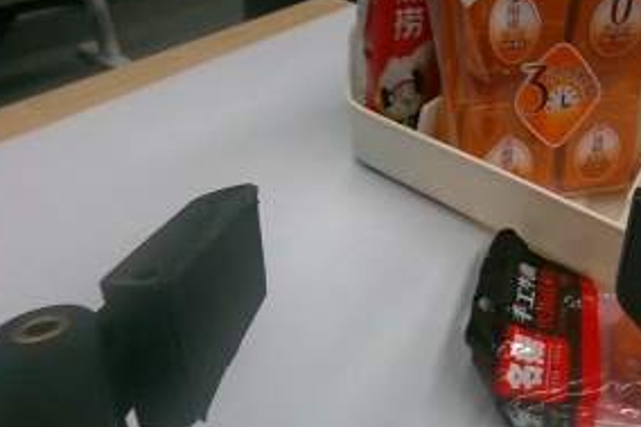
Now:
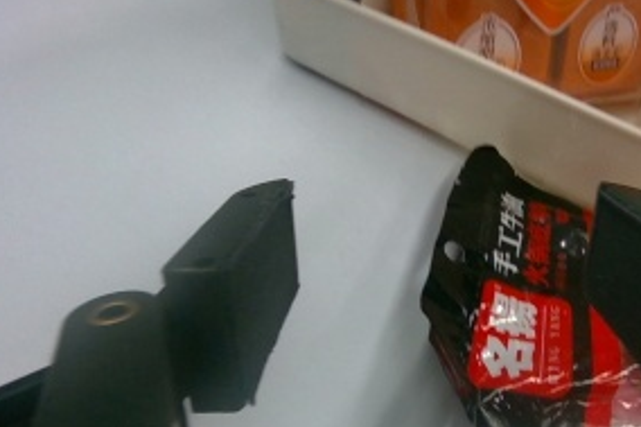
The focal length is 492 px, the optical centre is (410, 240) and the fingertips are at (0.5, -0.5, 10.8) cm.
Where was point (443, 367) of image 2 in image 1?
[483, 382]
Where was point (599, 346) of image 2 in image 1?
[588, 370]
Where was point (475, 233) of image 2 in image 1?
[500, 292]
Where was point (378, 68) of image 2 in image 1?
[426, 172]
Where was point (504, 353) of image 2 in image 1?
[521, 374]
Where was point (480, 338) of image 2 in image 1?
[505, 364]
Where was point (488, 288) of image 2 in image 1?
[510, 330]
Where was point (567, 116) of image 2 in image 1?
[562, 209]
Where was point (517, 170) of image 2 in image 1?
[531, 246]
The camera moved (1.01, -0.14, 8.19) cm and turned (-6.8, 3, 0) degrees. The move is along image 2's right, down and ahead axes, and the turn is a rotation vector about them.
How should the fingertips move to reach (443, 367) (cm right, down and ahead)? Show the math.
Match in image 1: (483, 382)
Lens distortion: small
Corrected for the turn = (483, 382) rotated by (6.8, -3, 0) degrees = (455, 320)
Shift in y = 320 - 367 = -47 px
Pixels from centre = 320 - 240 = 80 px
Depth = (focal length * move down - pixels from centre * move ahead) / shift = (492 * (-0.14) - 80 * 8.19) / (-47) = (-68.88 - 655.2) / (-47) = -724.08 / (-47) = 15.4 cm
Right of the camera = (x - centre x) * depth / focal length = (443 - 410) * 15.4 / 492 = 1.0 cm
Down from the camera = (y - centre y) * depth / focal length = (367 - 240) * 15.4 / 492 = 4.0 cm
From the fingertips = (right, down, depth) - fingertips = (1.0, 4.0, 15.4) - (0.5, -0.5, 10.8) = (0.5, 4.5, 4.6) cm
Would closing now pinch that exact spot? no
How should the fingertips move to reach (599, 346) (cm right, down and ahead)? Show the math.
Match in image 1: (588, 370)
Lens distortion: small
Corrected for the turn = (588, 370) rotated by (6.8, -3, 0) degrees = (556, 307)
Shift in x = 556 - 599 = -43 px
Pixels from centre = 556 - 410 = 146 px
Depth = (focal length * move right - pixels from centre * move ahead) / shift = (492 * 1.01 - 146 * 8.19) / (-43) = (496.92 - 1195.74) / (-43) = -698.82 / (-43) = 16.3 cm
Right of the camera = (x - centre x) * depth / focal length = (599 - 410) * 16.3 / 492 = 6.3 cm
Down from the camera = (y - centre y) * depth / focal length = (346 - 240) * 16.3 / 492 = 3.5 cm
From the fingertips = (right, down, depth) - fingertips = (6.3, 3.5, 16.3) - (0.5, -0.5, 10.8) = (5.8, 4.0, 5.5) cm
Would closing now pinch that exact spot? no
